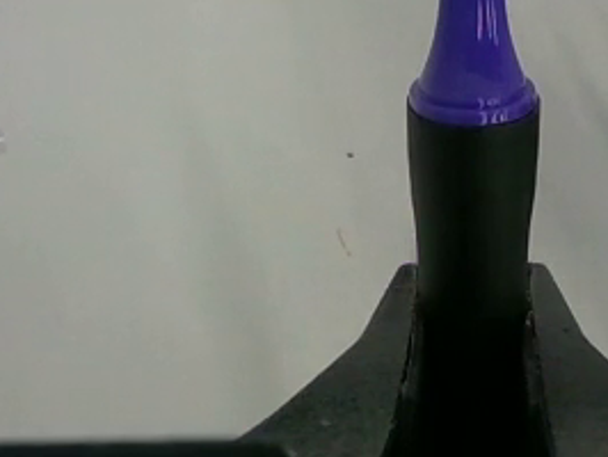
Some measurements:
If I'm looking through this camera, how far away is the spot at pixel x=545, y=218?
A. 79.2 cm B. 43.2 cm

B

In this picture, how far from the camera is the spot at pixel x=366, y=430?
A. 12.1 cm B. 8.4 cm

B

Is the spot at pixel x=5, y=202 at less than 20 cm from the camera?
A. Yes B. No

B

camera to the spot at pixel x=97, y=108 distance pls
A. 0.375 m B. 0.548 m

A

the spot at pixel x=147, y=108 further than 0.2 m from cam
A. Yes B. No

A

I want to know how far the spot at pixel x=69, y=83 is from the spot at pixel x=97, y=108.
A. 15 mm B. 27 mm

A

